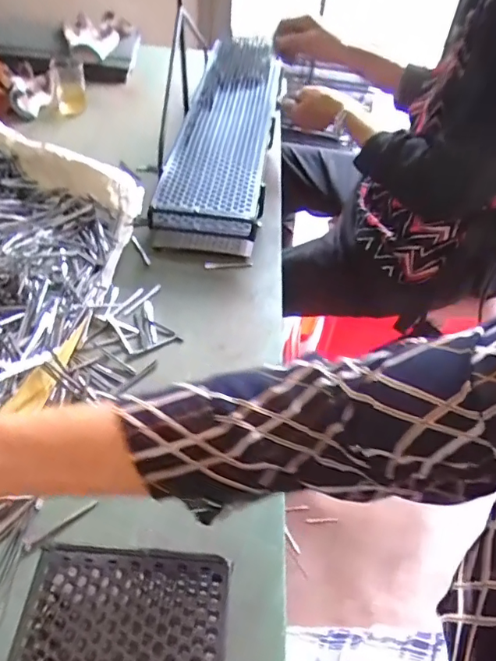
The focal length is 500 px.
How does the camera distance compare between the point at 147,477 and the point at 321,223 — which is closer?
the point at 147,477

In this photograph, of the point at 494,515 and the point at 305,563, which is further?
the point at 305,563

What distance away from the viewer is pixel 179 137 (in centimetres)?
81.0

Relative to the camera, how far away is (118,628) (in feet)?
1.15

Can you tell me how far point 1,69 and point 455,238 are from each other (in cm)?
96.8

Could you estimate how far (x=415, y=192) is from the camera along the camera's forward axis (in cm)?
98.7

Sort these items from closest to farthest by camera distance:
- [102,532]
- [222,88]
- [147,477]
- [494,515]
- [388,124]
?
[494,515], [147,477], [102,532], [222,88], [388,124]

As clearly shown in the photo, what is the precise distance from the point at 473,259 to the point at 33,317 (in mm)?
616

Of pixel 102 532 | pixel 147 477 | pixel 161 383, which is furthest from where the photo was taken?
pixel 161 383

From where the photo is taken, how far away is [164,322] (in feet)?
2.08

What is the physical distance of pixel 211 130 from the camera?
2.862 feet

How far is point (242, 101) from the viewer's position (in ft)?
3.10

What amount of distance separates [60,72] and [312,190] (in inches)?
23.07

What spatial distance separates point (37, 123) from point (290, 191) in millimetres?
561

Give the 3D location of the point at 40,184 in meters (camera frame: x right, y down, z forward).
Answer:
(-0.343, -0.242, 0.835)

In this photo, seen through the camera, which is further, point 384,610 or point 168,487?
point 384,610

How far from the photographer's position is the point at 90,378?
57.9 cm

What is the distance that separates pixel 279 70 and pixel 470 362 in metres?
0.96

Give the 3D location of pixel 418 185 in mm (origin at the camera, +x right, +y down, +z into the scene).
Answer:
(321, -274, 950)

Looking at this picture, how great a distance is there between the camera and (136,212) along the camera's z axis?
2.485 feet

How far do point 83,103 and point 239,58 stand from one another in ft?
1.14

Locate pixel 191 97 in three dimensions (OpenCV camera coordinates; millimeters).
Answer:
(-103, -424, 918)

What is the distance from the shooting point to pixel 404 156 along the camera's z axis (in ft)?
2.60
